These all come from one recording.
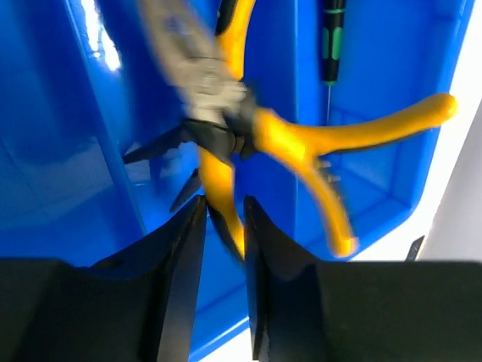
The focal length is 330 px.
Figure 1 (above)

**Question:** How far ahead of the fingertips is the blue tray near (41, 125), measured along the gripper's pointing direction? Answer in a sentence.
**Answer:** Along the tool axis, the blue tray near (41, 125) sits beyond the tool tip by 29 mm.

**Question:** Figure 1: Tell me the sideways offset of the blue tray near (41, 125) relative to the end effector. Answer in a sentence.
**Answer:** The TCP must translate sideways to align with the blue tray near (41, 125), by 86 mm to the left.

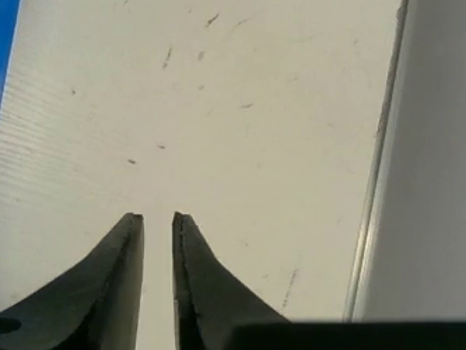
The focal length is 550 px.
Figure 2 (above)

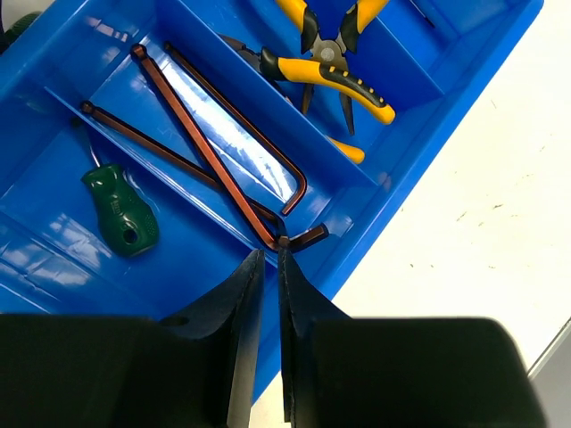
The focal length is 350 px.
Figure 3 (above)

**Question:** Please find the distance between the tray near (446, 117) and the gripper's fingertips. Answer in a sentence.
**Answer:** The gap between the jaw tips and the tray near (446, 117) is about 147 mm.

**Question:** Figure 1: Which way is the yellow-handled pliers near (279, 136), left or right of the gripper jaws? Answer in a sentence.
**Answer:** With the gripper as reference, the yellow-handled pliers near (279, 136) sit to the right.

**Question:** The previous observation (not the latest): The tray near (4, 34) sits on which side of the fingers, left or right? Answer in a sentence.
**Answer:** The lateral correction needed for the tray near (4, 34) is to the left.

